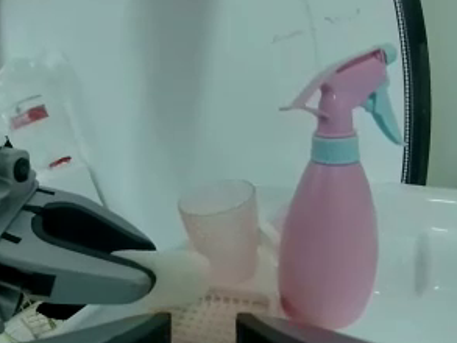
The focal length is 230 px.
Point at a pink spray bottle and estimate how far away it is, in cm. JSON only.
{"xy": [328, 259], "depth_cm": 14.3}
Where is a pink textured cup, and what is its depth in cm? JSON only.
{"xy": [214, 237], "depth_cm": 21.0}
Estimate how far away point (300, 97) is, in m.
0.13
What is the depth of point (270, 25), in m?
0.26
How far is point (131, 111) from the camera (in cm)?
59.9
